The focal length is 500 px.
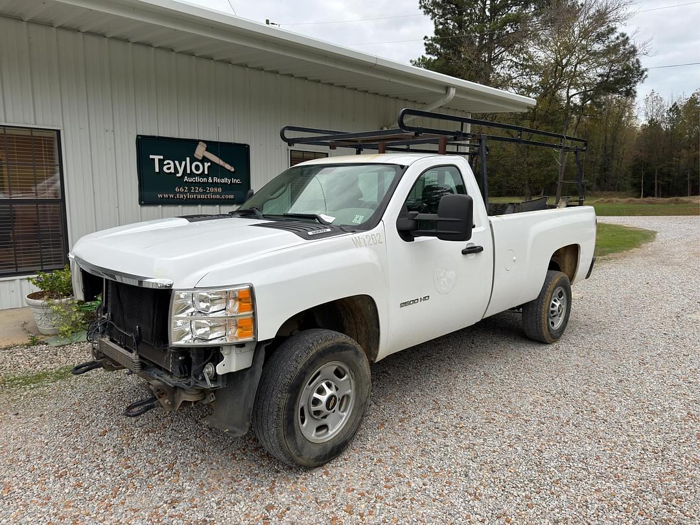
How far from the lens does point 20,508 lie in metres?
2.75

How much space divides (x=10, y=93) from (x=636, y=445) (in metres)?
7.35

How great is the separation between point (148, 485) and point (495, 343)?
392 centimetres

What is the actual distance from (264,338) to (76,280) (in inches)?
72.6

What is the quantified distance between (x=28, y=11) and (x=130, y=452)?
5269 mm

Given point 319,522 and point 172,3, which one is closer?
point 319,522

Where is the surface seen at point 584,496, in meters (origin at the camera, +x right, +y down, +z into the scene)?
(1.36, 1.35, 2.89)

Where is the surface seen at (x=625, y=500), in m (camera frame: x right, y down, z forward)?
(1.57, 1.36, 2.85)

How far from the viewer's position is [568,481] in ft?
9.91

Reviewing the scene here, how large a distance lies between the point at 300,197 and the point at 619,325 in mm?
4729

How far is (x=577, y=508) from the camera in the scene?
2.78 m

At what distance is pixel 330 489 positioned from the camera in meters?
2.96

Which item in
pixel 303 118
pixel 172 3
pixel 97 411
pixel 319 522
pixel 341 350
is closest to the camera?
pixel 319 522

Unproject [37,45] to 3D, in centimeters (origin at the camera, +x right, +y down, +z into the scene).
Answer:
(-383, -267, 612)

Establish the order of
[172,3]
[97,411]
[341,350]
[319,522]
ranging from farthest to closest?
[172,3] → [97,411] → [341,350] → [319,522]

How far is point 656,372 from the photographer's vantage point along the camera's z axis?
483 cm

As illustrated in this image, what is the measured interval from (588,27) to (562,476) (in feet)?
74.0

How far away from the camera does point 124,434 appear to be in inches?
140

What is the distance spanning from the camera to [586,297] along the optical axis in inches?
315

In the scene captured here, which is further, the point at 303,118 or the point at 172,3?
the point at 303,118

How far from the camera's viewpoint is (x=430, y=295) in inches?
153

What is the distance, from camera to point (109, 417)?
3.80 m

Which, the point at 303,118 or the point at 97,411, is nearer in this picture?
the point at 97,411
